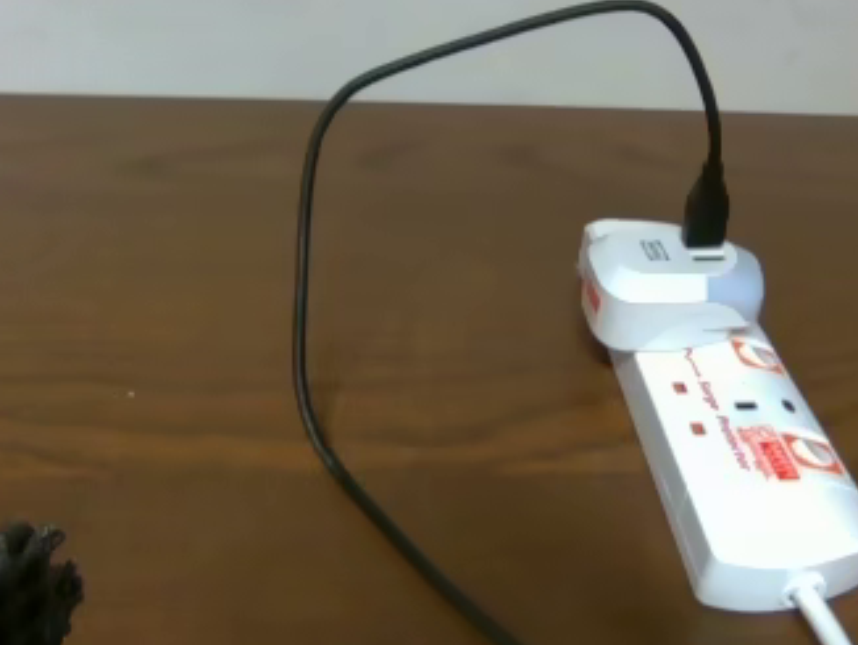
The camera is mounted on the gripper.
Distance from the claw tips to the charger at (667, 288) is estimated at 10.2 inches.
To be in line with the socket at (748, 448), the fingertips should slide 3.9 inches to the right.
Along the tool axis, the socket at (748, 448) sits beyond the tool tip by 7.0 inches.
